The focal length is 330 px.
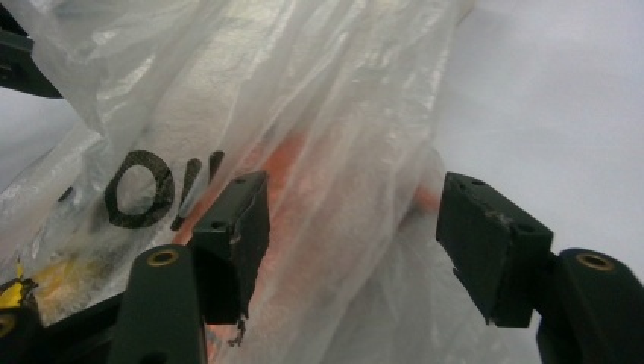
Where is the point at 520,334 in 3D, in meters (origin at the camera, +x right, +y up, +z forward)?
(0.094, -0.073, 0.155)

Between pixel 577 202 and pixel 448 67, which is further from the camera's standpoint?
pixel 448 67

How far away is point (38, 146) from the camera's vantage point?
0.927 ft

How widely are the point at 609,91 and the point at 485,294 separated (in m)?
0.23

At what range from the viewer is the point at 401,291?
0.569 feet

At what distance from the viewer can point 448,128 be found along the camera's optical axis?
0.22 meters

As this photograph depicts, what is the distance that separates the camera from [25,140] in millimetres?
290

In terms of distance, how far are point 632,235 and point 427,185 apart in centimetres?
10.6

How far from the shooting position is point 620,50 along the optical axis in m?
0.24

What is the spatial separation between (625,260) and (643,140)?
8.3 centimetres

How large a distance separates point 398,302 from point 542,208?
0.10m

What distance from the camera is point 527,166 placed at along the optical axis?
201 mm

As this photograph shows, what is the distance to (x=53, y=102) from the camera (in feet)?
1.03

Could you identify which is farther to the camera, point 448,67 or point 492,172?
point 448,67

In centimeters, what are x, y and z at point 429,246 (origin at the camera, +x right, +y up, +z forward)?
(6.0, -3.6, 18.3)

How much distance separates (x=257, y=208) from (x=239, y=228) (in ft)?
0.05

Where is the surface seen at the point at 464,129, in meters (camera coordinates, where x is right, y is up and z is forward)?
(0.096, 0.035, 0.222)

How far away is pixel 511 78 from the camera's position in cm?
23.9

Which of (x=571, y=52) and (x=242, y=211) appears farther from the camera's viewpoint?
(x=571, y=52)

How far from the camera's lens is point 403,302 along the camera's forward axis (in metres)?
0.17

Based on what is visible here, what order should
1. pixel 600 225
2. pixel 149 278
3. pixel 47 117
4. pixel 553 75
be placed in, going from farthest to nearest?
pixel 47 117 → pixel 553 75 → pixel 600 225 → pixel 149 278

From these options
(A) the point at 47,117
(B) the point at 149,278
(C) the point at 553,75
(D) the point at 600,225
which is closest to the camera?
(B) the point at 149,278
